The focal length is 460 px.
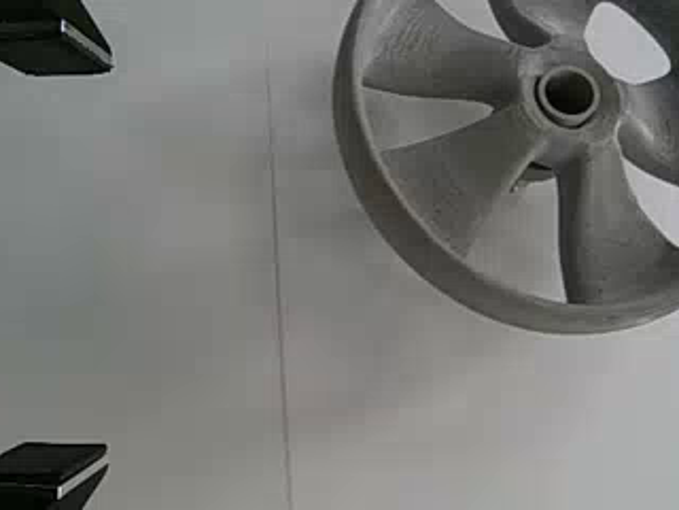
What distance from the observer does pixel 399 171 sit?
27.8 centimetres

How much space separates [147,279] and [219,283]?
0.06 m

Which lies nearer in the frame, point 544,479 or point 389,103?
point 544,479

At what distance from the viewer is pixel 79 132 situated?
39.8cm

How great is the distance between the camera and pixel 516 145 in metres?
0.28

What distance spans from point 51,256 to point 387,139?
294 millimetres

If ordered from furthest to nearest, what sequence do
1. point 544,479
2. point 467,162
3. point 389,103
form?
point 389,103, point 544,479, point 467,162

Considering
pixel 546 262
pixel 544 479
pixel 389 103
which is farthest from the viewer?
pixel 389 103

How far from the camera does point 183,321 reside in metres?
0.36

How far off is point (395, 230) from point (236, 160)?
19.5 centimetres

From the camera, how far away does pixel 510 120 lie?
278mm

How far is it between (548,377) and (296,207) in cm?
24.1

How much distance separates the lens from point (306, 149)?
39.4 centimetres

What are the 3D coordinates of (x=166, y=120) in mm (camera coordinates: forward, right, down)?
(400, -151, -118)

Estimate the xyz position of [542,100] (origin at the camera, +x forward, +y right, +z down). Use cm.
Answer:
(27.7, 12.3, -9.3)

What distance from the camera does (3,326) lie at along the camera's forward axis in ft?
1.18

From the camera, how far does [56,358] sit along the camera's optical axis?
35.3 centimetres

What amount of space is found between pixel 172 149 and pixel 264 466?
0.27 m

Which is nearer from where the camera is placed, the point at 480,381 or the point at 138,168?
the point at 480,381

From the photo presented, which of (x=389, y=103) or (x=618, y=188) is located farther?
(x=389, y=103)

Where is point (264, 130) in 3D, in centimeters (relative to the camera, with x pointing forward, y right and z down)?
(39.8, -6.5, -10.8)

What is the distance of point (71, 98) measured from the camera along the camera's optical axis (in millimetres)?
404

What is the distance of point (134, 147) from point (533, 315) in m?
0.34
